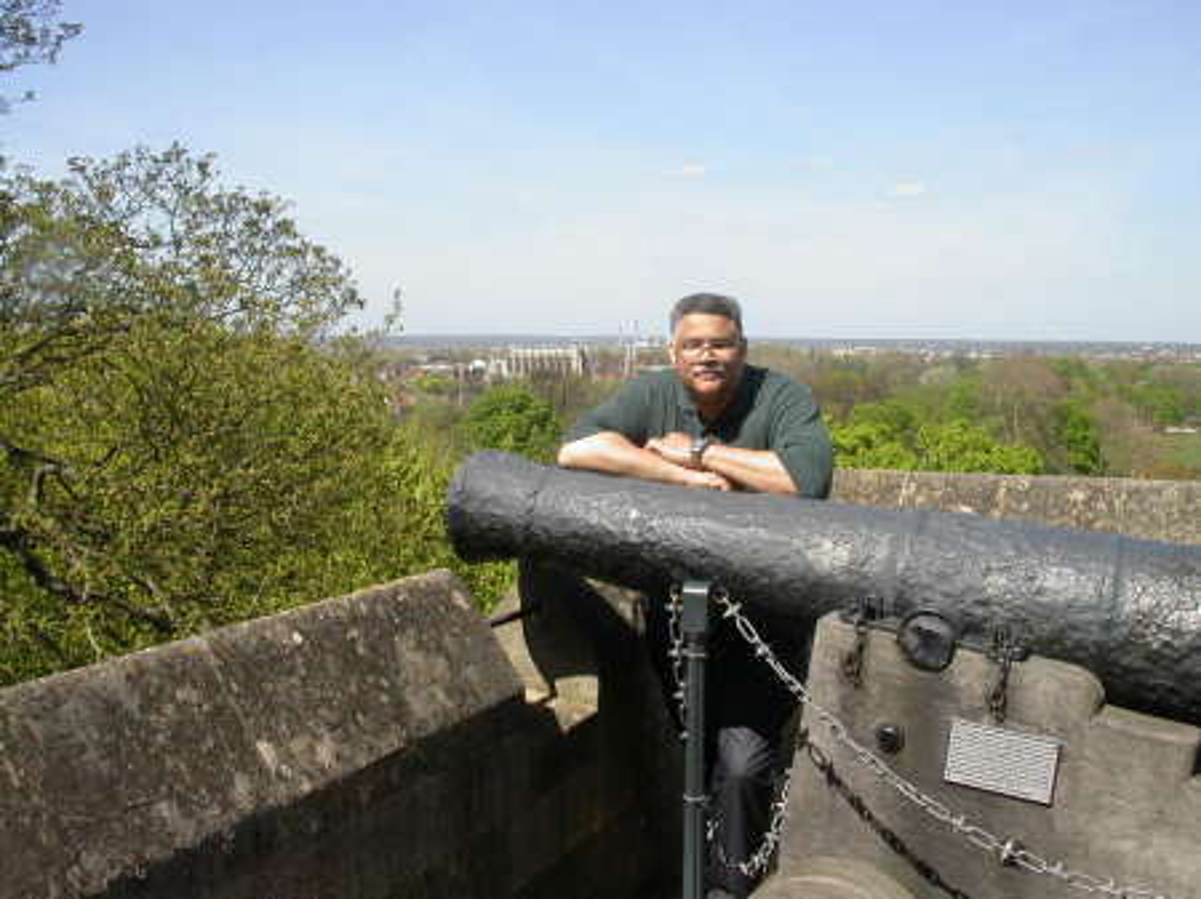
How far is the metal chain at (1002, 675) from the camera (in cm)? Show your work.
Opposite edges: (1006, 629), (997, 723)
Physical span ~ 20.5 cm
Apparent span = sqrt((1006 - 997)**2 + (723 - 629)**2) = 94 px
Focal length ~ 1050 px
Depth = focal length * physical span / apparent span = 1050 * 20.5 / 94 = 229.0 cm
